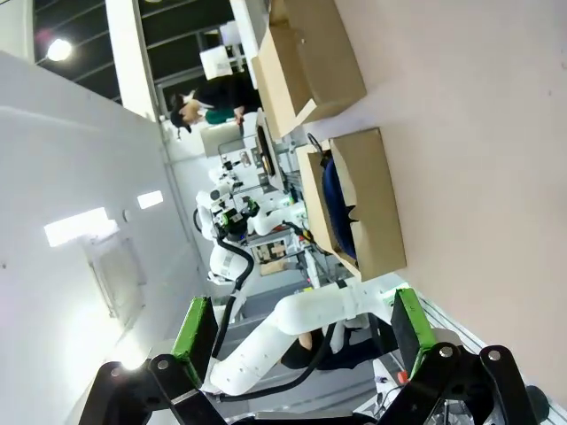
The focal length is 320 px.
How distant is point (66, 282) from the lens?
2049mm

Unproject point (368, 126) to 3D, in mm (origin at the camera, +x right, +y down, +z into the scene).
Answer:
(142, -156, 515)

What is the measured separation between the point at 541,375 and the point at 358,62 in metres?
0.493

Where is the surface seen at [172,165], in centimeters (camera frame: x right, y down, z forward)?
(-216.4, -104.6, 597.0)

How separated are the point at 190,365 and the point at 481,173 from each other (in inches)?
11.77

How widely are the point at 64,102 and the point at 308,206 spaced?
3034mm

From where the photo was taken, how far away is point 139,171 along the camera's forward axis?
14.298ft

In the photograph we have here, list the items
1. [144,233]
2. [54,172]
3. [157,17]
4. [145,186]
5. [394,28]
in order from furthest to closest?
[157,17]
[145,186]
[144,233]
[54,172]
[394,28]

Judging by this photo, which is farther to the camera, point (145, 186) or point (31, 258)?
point (145, 186)

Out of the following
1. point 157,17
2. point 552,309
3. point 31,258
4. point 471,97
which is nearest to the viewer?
point 552,309

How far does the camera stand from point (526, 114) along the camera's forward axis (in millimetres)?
191

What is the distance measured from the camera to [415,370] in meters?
0.097

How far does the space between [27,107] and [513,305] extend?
117.94 inches

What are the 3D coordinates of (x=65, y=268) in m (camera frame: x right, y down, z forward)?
(-1.691, 0.385, 2.080)

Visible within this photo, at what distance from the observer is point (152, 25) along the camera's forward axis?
17.244ft

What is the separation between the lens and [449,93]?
0.282 m

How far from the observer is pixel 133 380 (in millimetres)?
91

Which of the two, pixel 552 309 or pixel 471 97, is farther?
pixel 471 97

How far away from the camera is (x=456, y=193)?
1.072ft

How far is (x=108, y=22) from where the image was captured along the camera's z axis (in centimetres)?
480.1

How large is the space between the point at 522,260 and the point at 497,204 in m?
0.059

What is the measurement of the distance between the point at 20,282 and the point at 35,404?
2.532 ft

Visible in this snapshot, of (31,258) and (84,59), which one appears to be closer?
(31,258)
